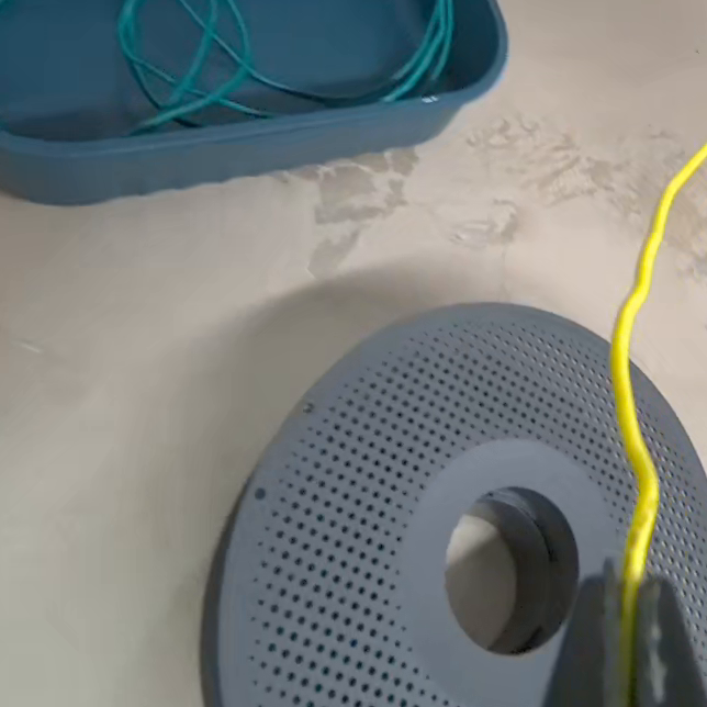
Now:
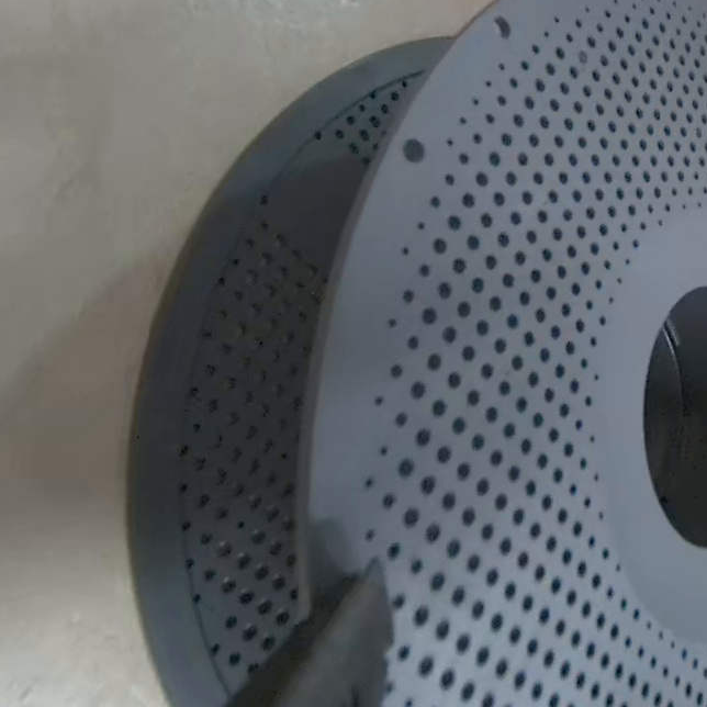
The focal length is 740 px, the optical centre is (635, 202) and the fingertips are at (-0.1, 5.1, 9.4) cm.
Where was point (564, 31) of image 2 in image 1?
[352, 388]
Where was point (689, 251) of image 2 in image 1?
[475, 474]
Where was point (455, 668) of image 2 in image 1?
out of view
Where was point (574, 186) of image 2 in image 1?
[368, 470]
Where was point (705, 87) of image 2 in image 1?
[476, 367]
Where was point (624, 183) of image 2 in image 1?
[408, 454]
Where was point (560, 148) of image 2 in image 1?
[355, 454]
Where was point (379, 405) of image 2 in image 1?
[246, 637]
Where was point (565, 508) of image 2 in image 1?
[380, 650]
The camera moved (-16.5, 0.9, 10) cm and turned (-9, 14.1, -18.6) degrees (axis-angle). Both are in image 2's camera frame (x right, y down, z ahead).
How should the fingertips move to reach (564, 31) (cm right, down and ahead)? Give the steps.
In image 1: (352, 388)
Lens distortion: small
Without the rotation = (352, 388) rotated by (9, -14.1, 18.6) degrees = (93, 144)
Disparity in x = 93 − 564 = -471 px
Pixels from centre = 93 − 635 = -542 px
Depth = (focal length × move right − pixels from centre × move ahead) ÷ disparity = (740 × (-16.5) − (-542) × 10) ÷ (-471) = (-12210 − (-5420)) ÷ (-471) = -6790 ÷ (-471) = 14.4 cm
Right of the camera ≈ -1.4 cm
Down from the camera ≈ -3.1 cm
Offset = (right, down, depth) − fingertips = (-1.4, -3.1, 14.4) − (-0.1, 5.1, 9.4) = (-1.3, -8.2, 5.0) cm
Between the fingers? no
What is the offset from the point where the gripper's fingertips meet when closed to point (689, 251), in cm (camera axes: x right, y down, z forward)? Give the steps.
In image 1: (475, 474)
Lens distortion: small
Without the rotation = (475, 474) rotated by (9, -14.1, 18.6) degrees = (215, 272)
Disparity in x = 215 − 689 = -474 px
Pixels from centre = 215 − 635 = -420 px
Depth = (focal length × move right − pixels from centre × move ahead) ÷ disparity = (740 × (-16.5) − (-420) × 10) ÷ (-474) = (-12210 − (-4200)) ÷ (-474) = -8010 ÷ (-474) = 16.9 cm
Right of the camera = (x − centre x) × depth ÷ focal length = (689 − 635) × 16.9 ÷ 740 = 1.2 cm
Down from the camera = (y − centre y) × depth ÷ focal length = (251 − 202) × 16.9 ÷ 740 = 1.1 cm
Offset = (right, down, depth) − fingertips = (1.2, 1.1, 16.9) − (-0.1, 5.1, 9.4) = (1.3, -4.0, 7.5) cm
Between the fingers? no
